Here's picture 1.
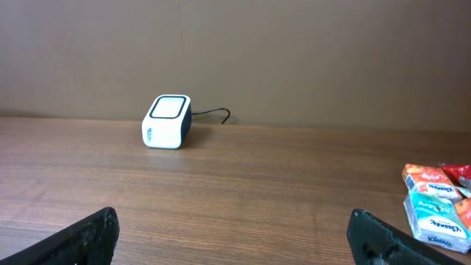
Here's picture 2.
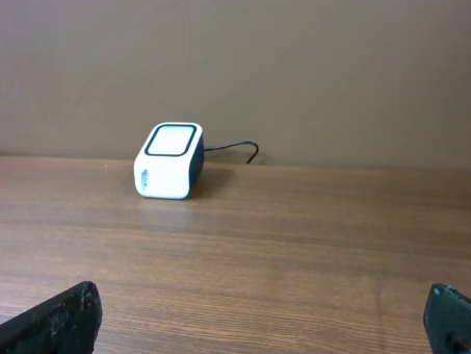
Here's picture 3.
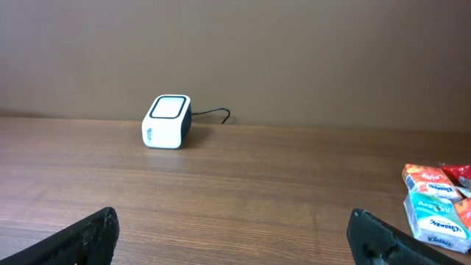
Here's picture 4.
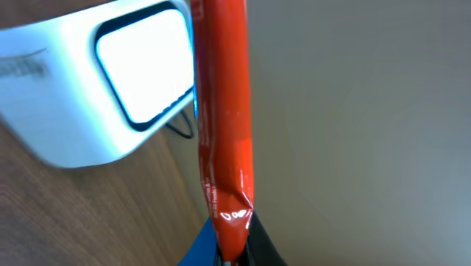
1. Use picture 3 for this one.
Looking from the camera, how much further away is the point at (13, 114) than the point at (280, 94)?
0.140 m
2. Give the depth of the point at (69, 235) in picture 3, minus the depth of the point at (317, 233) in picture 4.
-0.357 m
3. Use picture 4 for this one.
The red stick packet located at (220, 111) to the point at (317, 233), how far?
0.440 m
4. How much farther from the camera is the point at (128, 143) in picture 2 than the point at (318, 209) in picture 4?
0.309 m
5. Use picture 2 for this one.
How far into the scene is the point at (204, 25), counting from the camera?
0.561 m
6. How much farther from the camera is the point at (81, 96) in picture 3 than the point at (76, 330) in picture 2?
0.593 m
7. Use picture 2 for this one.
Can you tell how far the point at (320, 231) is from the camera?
0.433 m
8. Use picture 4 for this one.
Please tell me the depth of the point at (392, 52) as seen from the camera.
0.224 m
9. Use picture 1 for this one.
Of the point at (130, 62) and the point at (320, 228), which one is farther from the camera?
The point at (130, 62)
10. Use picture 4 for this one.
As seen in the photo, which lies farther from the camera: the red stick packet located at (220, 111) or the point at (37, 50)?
The point at (37, 50)
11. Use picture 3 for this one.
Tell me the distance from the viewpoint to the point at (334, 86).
0.574 m
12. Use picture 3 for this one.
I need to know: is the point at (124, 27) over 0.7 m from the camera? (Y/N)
N
